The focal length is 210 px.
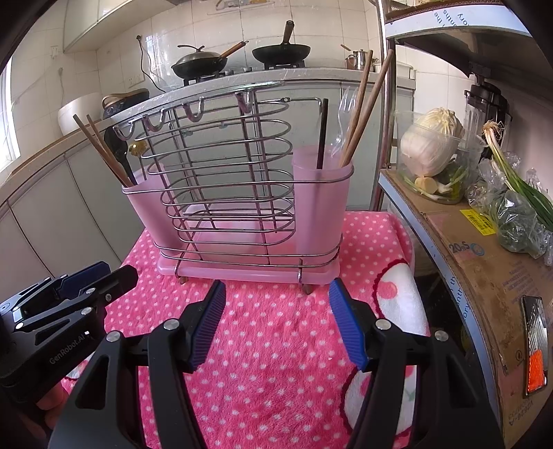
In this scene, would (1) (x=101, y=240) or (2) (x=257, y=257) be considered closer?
(2) (x=257, y=257)

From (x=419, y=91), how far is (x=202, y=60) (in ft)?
3.536

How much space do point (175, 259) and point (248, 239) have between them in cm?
11.5

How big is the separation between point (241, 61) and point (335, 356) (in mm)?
1539

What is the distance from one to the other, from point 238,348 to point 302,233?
0.497 feet

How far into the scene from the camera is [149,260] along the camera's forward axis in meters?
0.334

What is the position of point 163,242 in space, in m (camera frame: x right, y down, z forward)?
(-0.161, 0.021, 0.269)

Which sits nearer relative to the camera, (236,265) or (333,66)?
(236,265)

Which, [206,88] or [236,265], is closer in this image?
[236,265]

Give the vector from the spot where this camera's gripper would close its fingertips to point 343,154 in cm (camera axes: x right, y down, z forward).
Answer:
(5.9, -10.4, 5.3)

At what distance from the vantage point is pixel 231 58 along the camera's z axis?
3.447ft

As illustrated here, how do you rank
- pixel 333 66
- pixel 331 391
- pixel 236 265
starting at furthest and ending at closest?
1. pixel 333 66
2. pixel 236 265
3. pixel 331 391

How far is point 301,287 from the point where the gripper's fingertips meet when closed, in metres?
0.157

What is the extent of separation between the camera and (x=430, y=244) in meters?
0.300

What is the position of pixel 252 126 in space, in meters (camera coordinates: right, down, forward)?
(-0.113, -0.445, 0.859)

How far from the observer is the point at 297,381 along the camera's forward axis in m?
0.180

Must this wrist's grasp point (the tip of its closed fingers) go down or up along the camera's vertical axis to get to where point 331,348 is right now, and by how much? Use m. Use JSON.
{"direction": "down", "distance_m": 0.098}

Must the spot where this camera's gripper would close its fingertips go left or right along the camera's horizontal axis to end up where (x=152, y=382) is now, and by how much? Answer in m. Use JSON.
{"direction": "left", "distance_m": 0.040}

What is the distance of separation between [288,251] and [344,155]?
13.9cm

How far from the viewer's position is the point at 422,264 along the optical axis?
508mm

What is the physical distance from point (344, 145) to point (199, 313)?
179 millimetres

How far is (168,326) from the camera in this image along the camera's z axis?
72 mm

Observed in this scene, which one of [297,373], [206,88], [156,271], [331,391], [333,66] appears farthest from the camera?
[333,66]

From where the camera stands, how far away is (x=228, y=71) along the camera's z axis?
0.783m

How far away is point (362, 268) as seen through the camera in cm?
28.6

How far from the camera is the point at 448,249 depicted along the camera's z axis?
25.6cm

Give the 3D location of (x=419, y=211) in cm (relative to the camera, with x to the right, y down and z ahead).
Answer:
(26.7, -3.0, 33.8)
